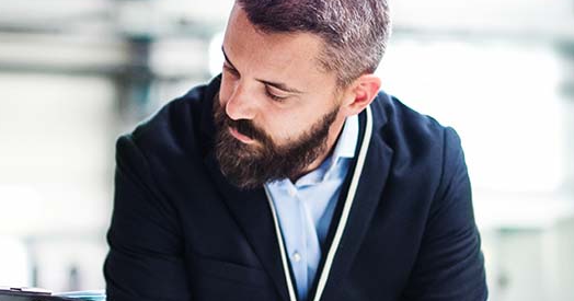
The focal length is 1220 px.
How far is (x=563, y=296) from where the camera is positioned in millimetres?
6585

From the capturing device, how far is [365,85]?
1.63 meters

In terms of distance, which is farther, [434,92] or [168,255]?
[434,92]

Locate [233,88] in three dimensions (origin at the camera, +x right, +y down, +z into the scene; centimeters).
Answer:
(-7, -8, 156)

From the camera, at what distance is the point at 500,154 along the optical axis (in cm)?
895

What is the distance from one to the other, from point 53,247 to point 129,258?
26.5ft

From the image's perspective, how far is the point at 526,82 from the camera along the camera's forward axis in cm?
909

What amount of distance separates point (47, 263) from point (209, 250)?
26.6 ft

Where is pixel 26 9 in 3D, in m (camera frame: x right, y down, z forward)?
(-1.80, -0.98, 8.36)

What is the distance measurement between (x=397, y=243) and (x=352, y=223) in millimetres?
66

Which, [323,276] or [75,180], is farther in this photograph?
[75,180]

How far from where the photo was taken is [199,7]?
823 centimetres

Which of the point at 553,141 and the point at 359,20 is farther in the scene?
the point at 553,141

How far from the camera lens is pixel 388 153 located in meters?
1.65

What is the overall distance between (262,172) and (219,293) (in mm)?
171

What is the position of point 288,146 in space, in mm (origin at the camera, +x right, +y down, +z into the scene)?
(2, -6, 1590)

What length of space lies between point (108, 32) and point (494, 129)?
2.87 m

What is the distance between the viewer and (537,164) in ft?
29.7

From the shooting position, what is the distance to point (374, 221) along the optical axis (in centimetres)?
163

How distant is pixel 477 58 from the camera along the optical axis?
895cm

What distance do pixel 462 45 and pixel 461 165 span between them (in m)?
7.27
